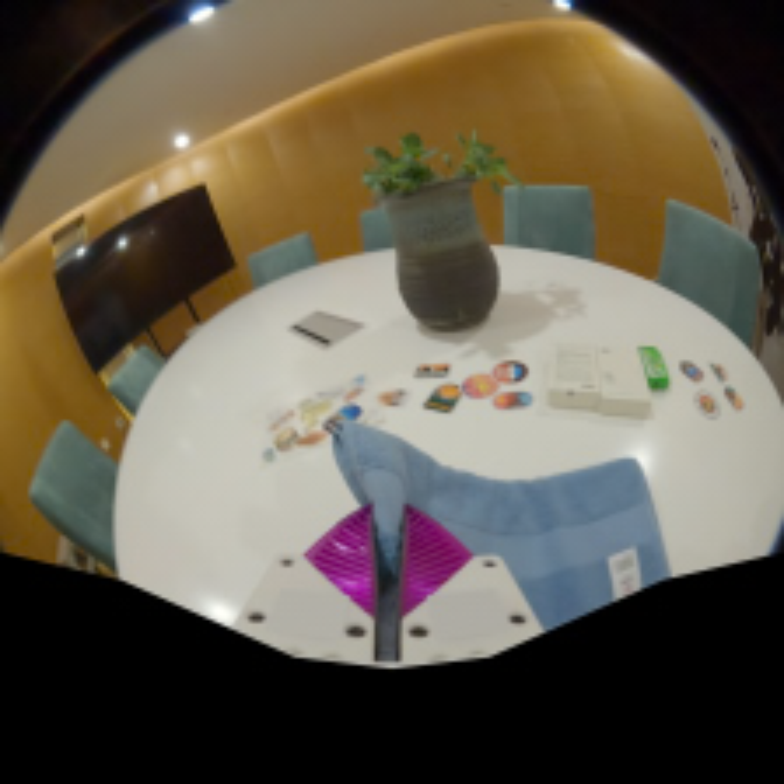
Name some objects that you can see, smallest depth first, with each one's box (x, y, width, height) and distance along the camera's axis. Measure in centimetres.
white box: [598, 346, 53, 74]; 33.6 cm
white box: [550, 343, 52, 67]; 34.7 cm
round sticker: [494, 392, 38, 18]; 40.1 cm
round sticker: [462, 374, 35, 25]; 44.6 cm
round sticker: [494, 360, 34, 22]; 45.0 cm
potted plant: [364, 133, 154, 199]; 50.2 cm
gray notebook: [290, 312, 70, 34]; 80.0 cm
teal chair: [504, 186, 91, 73]; 109.8 cm
teal chair: [360, 206, 36, 46]; 167.7 cm
teal chair: [248, 231, 70, 56]; 185.9 cm

